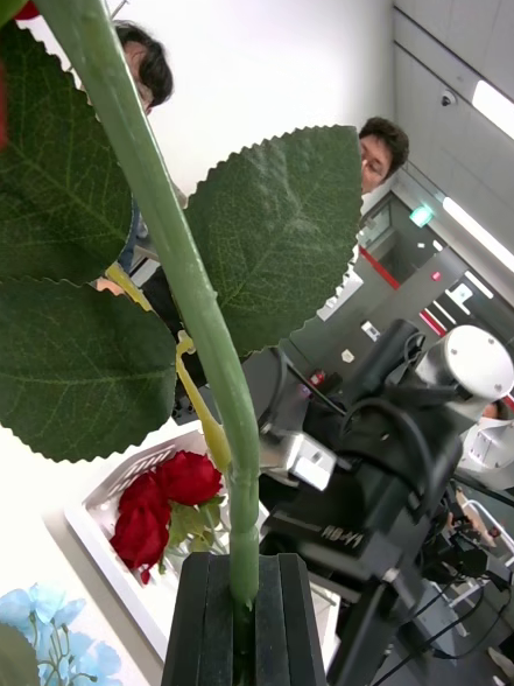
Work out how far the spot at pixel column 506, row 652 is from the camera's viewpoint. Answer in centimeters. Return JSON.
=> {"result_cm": 424.6}
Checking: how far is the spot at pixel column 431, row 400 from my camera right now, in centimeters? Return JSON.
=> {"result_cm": 35.0}
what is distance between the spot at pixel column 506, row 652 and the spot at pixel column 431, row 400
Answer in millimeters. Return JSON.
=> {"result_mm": 5264}
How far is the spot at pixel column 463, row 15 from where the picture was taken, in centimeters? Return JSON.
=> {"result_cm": 277.3}
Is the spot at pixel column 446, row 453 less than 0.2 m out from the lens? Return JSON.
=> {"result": false}
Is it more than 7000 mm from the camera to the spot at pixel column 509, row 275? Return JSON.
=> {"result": false}
